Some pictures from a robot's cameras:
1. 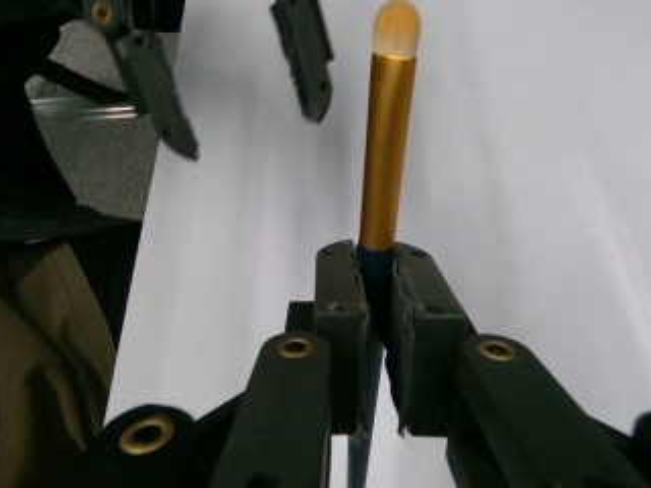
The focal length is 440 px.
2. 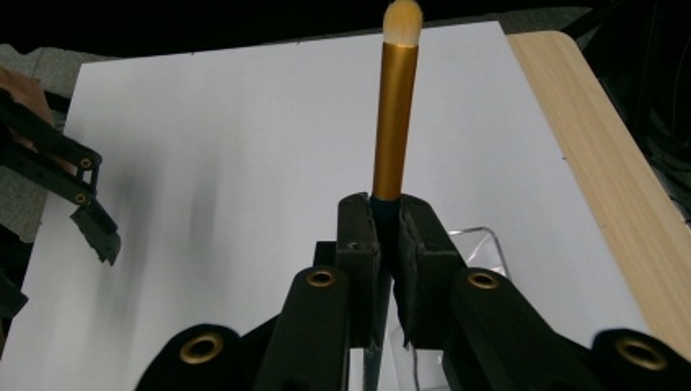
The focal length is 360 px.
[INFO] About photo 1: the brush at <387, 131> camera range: 8 cm
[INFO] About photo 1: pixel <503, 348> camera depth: 7 cm
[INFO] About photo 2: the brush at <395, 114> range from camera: 8 cm
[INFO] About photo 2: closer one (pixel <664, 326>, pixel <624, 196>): pixel <664, 326>
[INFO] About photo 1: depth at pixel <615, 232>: 24 cm
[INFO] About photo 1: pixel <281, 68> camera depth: 32 cm
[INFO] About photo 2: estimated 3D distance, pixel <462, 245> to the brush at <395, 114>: 16 cm
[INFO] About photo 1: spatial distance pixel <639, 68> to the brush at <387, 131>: 31 cm
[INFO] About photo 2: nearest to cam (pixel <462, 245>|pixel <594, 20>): pixel <462, 245>
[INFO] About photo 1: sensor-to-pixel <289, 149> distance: 29 cm
